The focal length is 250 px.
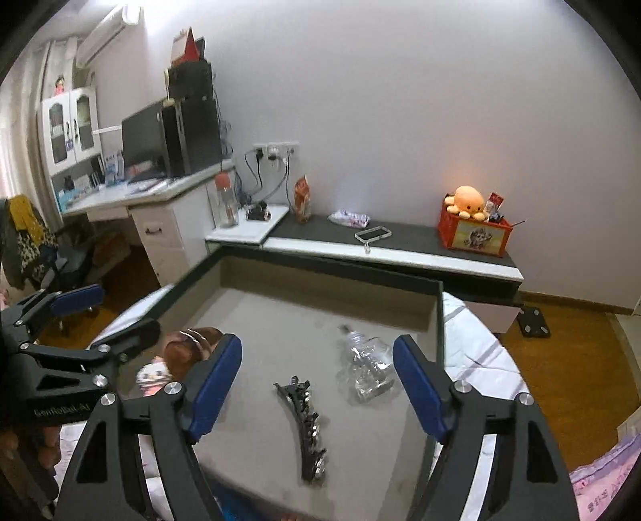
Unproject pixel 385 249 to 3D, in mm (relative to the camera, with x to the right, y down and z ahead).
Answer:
(280, -102, 969)

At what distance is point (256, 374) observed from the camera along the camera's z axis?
218mm

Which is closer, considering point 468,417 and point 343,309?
point 468,417

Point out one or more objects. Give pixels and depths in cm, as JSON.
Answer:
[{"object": "orange plush", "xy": [467, 202], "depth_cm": 84.8}, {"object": "black hair clip", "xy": [307, 425], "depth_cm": 16.6}]

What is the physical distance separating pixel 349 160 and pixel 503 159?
78.1 cm

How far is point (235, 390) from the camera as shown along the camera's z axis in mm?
202

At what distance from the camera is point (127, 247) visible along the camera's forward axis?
1894 mm

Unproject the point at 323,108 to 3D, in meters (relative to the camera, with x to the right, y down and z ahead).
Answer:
(0.034, -0.764, 0.947)

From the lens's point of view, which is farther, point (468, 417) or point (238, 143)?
point (238, 143)

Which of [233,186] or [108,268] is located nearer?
[233,186]

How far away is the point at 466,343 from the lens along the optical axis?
23.1 centimetres

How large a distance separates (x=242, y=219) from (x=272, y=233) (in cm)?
19.5

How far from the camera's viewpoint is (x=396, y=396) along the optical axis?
19.2 centimetres

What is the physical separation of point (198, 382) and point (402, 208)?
4.013 feet

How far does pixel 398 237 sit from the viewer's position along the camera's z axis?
1.05m

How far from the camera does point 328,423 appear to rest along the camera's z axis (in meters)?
0.18

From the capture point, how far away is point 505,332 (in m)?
0.93

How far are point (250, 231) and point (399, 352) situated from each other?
1058mm
